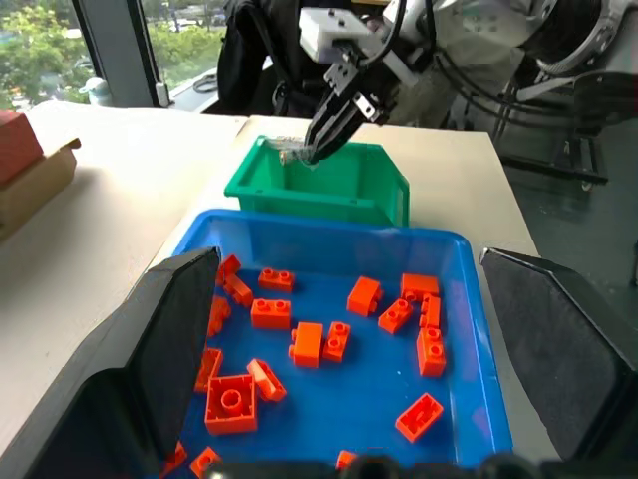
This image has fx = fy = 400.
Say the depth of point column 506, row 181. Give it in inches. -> roughly 19.9 inches
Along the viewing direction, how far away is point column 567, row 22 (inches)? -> roughly 11.6 inches
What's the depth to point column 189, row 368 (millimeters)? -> roughly 79 millimeters
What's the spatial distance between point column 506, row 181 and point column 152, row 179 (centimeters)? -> roughly 45.8 centimeters
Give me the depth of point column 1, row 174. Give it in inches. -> roughly 15.6 inches
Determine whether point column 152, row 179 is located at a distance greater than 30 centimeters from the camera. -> yes
